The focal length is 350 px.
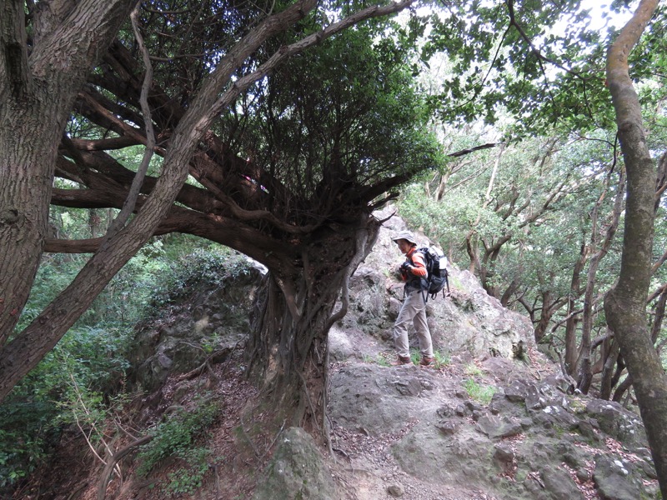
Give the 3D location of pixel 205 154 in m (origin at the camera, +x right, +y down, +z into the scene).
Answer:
(-1.44, -1.08, 3.97)

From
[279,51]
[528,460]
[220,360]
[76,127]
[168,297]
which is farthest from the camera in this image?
[168,297]

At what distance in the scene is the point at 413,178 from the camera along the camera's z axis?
17.1ft

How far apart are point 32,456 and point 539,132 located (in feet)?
30.4

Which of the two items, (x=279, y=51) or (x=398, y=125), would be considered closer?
(x=279, y=51)

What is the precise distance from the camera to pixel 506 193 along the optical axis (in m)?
15.4

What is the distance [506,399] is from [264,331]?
11.7 feet

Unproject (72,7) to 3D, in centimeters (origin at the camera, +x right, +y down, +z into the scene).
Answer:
(-156, -145, 211)

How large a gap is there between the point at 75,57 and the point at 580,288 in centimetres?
1403

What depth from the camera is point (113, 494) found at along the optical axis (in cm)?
469

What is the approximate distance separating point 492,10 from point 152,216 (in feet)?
15.8

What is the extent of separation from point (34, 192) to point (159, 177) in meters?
0.69

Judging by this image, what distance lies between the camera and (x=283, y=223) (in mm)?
4551

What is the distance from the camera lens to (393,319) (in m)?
7.54

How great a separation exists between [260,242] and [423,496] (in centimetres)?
339

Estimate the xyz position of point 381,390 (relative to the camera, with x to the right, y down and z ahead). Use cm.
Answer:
(70, 205, 515)

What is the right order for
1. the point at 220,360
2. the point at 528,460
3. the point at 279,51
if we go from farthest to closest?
1. the point at 220,360
2. the point at 528,460
3. the point at 279,51

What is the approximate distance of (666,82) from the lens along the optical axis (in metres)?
5.73

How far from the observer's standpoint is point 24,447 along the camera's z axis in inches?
219

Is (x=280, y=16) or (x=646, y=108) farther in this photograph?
(x=646, y=108)

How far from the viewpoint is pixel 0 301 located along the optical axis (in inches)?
67.4

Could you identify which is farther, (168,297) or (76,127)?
(168,297)

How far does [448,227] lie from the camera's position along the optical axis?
1332cm
